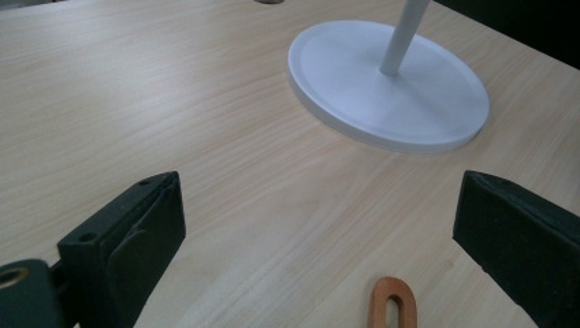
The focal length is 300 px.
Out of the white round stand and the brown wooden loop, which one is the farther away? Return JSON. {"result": "white round stand"}
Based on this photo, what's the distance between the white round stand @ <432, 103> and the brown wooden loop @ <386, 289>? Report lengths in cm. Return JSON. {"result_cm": 19.1}
